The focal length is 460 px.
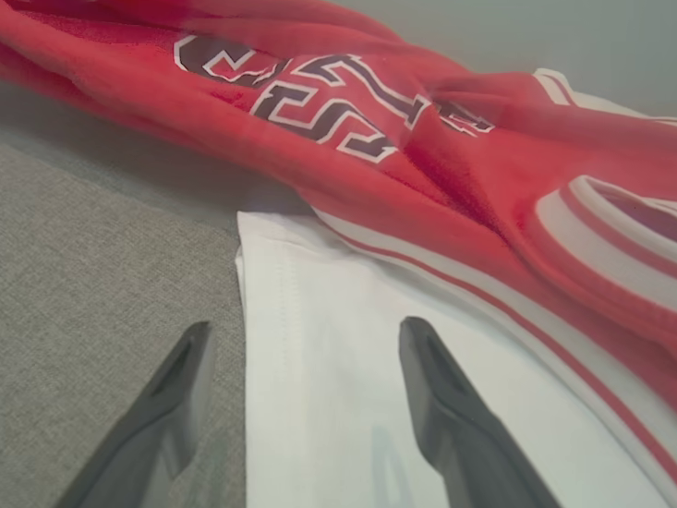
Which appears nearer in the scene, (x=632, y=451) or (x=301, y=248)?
(x=632, y=451)

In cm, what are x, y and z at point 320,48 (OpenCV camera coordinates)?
(-1.0, -10.2, 23.5)

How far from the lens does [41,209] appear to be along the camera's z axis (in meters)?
0.177

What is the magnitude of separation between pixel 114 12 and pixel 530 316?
0.232 metres

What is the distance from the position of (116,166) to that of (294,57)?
102 millimetres

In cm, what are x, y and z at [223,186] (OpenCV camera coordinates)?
(-5.0, -2.9, 19.5)

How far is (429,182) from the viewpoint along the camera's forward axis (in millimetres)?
172

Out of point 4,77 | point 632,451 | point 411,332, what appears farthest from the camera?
point 4,77

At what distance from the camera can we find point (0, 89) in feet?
0.781

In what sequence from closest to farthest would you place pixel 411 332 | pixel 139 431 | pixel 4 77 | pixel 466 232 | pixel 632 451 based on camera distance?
pixel 139 431 → pixel 411 332 → pixel 632 451 → pixel 466 232 → pixel 4 77

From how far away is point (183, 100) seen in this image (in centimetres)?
17.3

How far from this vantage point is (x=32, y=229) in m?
0.169

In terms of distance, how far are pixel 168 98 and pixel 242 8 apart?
82mm

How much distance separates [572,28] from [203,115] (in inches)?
22.59

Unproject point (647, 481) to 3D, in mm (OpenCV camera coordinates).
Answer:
(86, 63, 126)

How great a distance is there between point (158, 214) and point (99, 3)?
0.120 meters

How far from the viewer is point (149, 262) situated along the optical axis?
6.38 inches

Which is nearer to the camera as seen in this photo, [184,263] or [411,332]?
[411,332]

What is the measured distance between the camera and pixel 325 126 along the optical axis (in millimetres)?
179

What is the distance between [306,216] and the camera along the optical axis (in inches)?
7.37

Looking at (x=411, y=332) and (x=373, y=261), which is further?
(x=373, y=261)

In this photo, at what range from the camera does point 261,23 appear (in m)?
0.233
